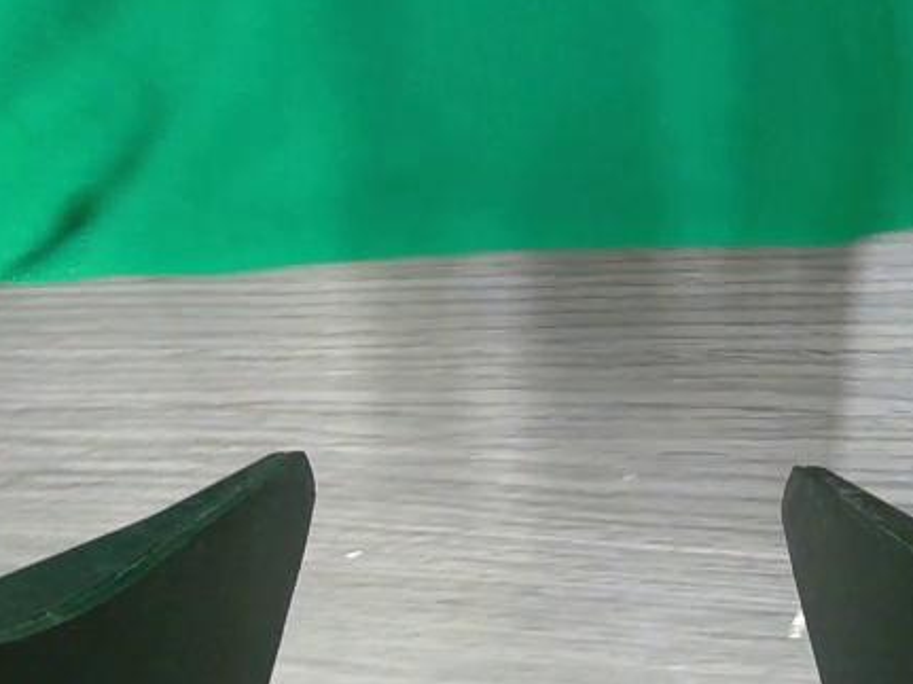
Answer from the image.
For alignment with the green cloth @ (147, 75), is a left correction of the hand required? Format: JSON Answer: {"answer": true}
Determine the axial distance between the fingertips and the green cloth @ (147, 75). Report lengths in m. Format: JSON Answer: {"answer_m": 0.075}
